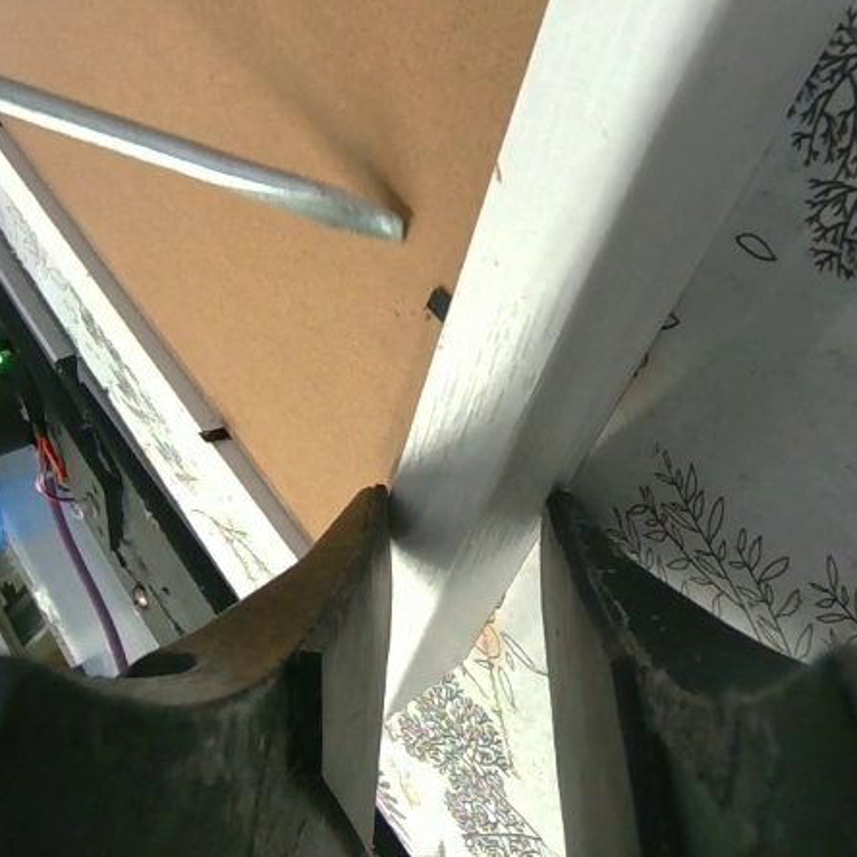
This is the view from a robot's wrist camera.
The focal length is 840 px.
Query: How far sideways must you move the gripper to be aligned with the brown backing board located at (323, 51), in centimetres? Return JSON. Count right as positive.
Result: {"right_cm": -2.7}
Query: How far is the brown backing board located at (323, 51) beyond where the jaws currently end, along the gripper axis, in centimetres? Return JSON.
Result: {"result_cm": 6.6}
